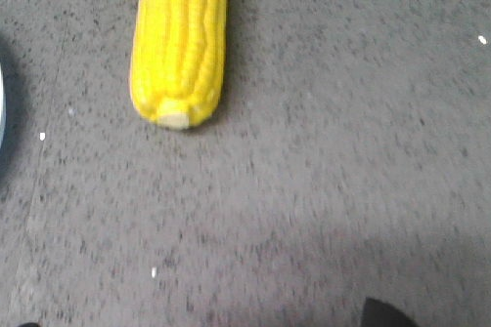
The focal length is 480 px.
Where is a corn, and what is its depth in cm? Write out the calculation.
Position in the image: (177, 58)
Opposite edges: (131, 61), (223, 65)
Apparent size = sqrt((223 - 131)**2 + (65 - 61)**2) = 92 px
Physical size ~ 4.9 cm
Depth = focal length * physical size / apparent size = 480 * 4.9 / 92 = 25.6 cm
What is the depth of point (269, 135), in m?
0.28
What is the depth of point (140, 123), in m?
0.28
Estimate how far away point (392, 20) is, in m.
0.29
